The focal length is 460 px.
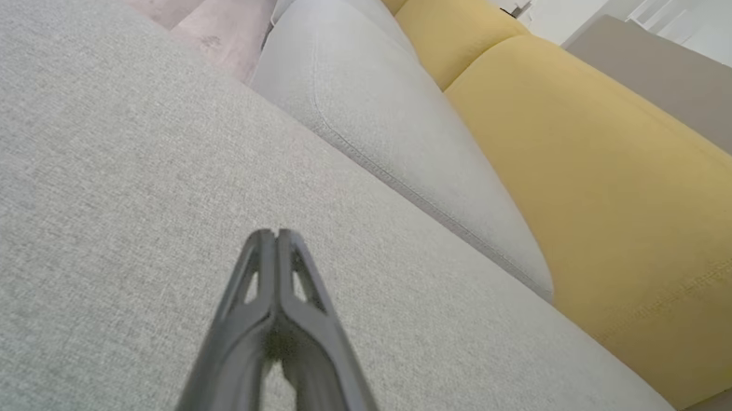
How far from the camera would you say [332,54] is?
848 millimetres

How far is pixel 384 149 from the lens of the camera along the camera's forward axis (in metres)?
0.652

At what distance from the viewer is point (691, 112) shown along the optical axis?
51.44 inches

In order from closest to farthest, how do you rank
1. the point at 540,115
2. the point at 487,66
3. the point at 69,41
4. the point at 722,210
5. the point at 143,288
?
the point at 143,288 → the point at 69,41 → the point at 722,210 → the point at 540,115 → the point at 487,66

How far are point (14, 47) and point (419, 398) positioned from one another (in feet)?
0.916

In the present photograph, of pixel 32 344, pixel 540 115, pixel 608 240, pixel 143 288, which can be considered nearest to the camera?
pixel 32 344

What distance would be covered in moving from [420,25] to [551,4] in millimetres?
547

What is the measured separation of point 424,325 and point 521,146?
0.997m

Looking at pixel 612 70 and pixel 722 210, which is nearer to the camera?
pixel 722 210

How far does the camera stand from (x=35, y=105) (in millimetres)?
187

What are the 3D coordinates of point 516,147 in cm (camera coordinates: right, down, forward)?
(36.4, -14.4, 122.3)

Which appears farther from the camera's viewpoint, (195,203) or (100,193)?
(195,203)

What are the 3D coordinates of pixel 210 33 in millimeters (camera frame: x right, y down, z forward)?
(-526, -591, 1484)

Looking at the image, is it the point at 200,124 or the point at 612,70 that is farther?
the point at 612,70

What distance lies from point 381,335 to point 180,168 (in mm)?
143

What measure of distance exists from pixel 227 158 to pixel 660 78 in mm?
1523

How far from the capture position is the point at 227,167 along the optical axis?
262 millimetres

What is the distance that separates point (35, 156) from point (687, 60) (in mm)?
1649

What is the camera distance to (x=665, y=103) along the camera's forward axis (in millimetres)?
1384

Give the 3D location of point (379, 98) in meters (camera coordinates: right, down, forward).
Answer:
(0.020, -0.177, 0.772)

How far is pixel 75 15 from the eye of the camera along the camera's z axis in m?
0.272

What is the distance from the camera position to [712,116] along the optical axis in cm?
125.4

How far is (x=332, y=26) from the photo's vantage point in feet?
3.400
